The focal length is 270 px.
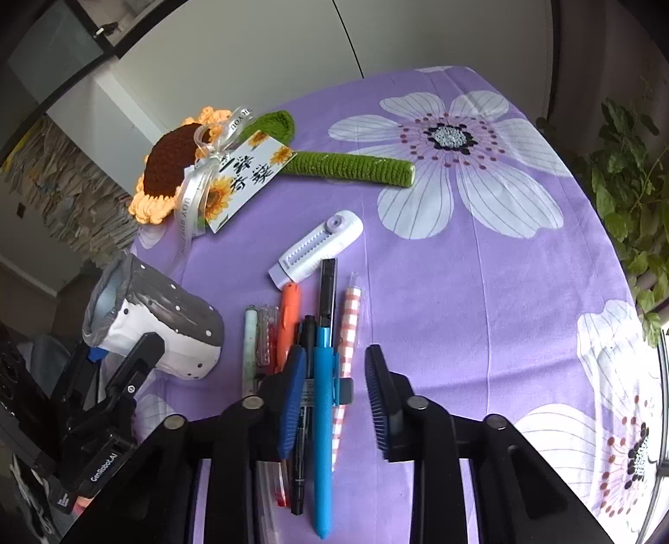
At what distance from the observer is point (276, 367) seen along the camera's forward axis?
0.16m

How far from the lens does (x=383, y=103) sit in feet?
0.94

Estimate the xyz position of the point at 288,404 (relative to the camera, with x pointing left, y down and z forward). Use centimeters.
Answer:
(1.5, 4.2, 7.7)

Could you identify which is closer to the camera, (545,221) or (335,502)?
(335,502)

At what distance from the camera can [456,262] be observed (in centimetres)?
16.5

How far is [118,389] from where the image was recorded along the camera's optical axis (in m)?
0.10

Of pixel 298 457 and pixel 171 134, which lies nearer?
pixel 298 457

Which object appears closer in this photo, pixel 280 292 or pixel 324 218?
pixel 280 292

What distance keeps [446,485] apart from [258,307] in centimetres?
18.2

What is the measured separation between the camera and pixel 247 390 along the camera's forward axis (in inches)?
6.50

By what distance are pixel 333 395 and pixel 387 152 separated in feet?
0.71

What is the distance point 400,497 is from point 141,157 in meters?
0.85

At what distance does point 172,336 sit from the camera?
0.492ft

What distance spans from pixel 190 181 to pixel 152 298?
0.14m

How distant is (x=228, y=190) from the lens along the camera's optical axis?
0.25 m

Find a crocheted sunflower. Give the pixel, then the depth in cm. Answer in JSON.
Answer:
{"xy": [175, 170], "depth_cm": 28.1}

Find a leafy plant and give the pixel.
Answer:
(641,204)

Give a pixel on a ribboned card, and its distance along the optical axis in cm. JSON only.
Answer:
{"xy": [248, 178], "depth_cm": 24.2}

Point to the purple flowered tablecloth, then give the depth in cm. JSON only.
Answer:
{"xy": [490, 291], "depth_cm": 14.8}

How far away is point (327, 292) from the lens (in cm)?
17.6

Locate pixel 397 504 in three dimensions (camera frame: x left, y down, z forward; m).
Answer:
(-0.036, 0.133, 0.107)
